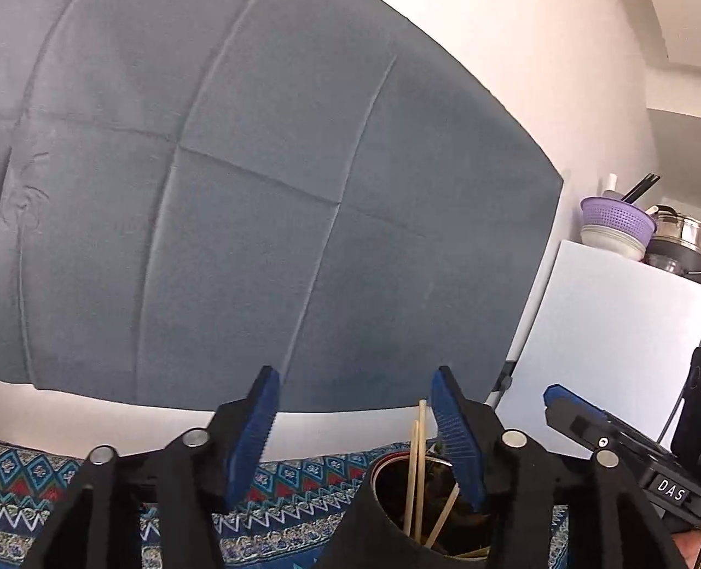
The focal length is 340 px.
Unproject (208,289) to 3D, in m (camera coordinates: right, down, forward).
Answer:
(-0.160, 0.005, 0.356)

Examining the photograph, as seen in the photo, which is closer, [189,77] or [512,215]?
[189,77]

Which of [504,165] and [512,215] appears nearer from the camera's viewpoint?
[504,165]

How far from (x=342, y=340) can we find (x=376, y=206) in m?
0.194

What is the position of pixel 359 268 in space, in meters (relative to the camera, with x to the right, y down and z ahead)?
(0.012, -0.022, 0.457)

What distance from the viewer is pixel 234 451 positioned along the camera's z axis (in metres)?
0.074

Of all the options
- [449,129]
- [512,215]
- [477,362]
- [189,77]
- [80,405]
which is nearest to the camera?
[189,77]

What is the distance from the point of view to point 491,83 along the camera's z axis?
49.3 cm

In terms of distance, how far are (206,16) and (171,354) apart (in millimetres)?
389

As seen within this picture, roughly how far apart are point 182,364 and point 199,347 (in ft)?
0.105

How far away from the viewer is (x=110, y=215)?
0.274 meters

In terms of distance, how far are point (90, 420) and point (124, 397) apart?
0.211ft

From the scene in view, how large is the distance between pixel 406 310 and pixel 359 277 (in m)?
0.113

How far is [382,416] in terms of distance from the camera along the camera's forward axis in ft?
1.930

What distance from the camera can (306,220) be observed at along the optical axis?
39.5 centimetres

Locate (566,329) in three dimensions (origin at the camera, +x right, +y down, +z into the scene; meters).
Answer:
(0.548, 0.114, 0.729)

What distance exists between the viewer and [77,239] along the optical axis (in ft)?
0.853

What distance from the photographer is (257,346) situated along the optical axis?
41.0 centimetres

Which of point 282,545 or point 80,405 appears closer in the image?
point 282,545

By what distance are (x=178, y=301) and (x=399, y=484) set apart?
289mm

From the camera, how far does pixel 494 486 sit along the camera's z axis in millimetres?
65

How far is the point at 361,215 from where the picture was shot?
435mm

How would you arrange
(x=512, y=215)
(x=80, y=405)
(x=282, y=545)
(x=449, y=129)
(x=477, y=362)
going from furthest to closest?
(x=477, y=362) > (x=512, y=215) > (x=449, y=129) > (x=80, y=405) > (x=282, y=545)
